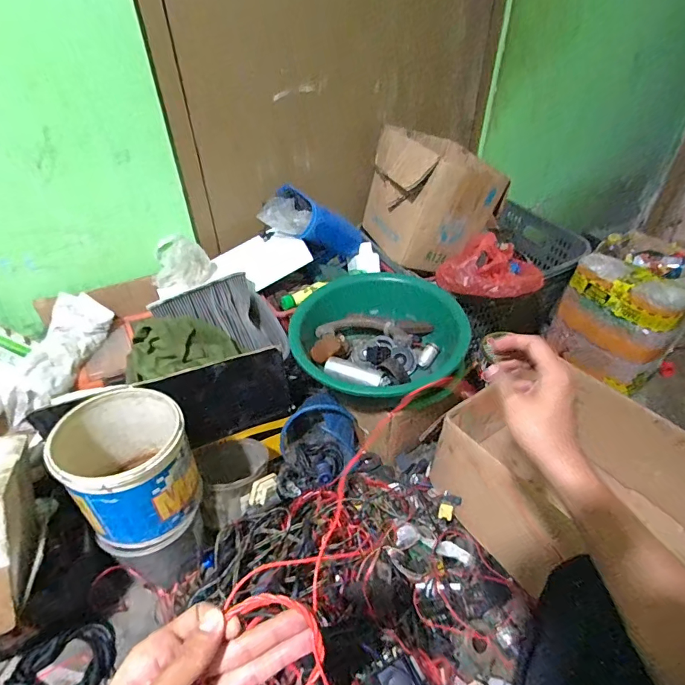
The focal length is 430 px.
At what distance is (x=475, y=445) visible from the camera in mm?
785

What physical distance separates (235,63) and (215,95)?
72 mm

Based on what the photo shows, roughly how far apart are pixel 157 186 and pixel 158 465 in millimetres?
609

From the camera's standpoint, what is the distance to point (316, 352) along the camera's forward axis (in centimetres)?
92.7

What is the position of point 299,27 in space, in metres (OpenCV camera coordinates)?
(-0.085, -0.644, 0.922)

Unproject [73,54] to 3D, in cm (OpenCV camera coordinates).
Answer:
(-45.0, -48.3, 77.6)

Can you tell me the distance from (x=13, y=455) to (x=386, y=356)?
0.641 m

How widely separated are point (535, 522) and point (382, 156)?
0.884 metres

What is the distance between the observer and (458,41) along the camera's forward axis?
1118 mm

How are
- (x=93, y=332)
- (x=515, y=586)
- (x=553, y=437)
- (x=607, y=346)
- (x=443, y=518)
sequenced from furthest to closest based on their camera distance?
1. (x=607, y=346)
2. (x=93, y=332)
3. (x=443, y=518)
4. (x=515, y=586)
5. (x=553, y=437)

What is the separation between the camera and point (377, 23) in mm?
1015

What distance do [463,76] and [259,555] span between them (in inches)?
50.26

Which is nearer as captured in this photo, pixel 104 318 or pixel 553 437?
pixel 553 437

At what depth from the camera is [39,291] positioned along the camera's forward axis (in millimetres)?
939

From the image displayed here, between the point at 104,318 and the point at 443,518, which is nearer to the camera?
the point at 443,518

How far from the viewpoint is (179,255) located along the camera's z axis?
3.108ft

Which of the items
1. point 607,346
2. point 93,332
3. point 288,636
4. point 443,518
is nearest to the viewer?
point 288,636

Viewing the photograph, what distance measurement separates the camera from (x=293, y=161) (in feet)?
3.542

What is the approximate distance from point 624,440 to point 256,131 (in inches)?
42.23

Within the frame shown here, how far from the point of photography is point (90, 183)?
0.886m

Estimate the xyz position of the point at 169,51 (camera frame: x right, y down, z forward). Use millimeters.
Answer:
(-319, -538, 848)

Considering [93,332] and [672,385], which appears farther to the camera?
[672,385]

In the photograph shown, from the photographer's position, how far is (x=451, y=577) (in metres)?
0.755
